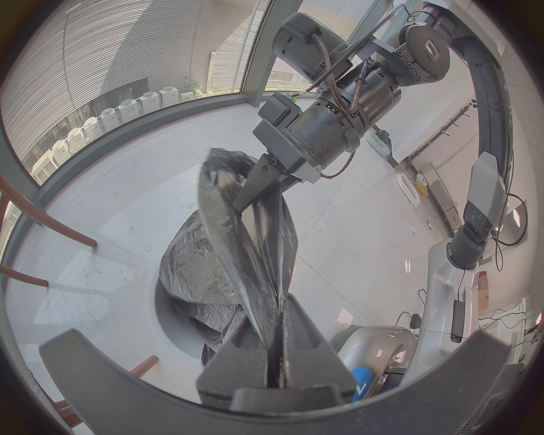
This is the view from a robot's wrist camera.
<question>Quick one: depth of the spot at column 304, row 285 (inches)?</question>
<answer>Roughly 20.8 in from the viewpoint.</answer>
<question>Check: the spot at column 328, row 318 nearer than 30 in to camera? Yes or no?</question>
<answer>yes</answer>
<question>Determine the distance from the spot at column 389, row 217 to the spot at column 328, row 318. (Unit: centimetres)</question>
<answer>approx 93.3 cm</answer>
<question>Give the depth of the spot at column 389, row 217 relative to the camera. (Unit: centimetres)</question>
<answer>Approximately 96.6 cm.</answer>
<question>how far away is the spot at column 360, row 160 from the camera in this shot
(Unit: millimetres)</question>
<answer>It's 1212 mm away.</answer>
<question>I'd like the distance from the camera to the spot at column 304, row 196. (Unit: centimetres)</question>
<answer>Roughly 72.7 cm from the viewpoint.</answer>
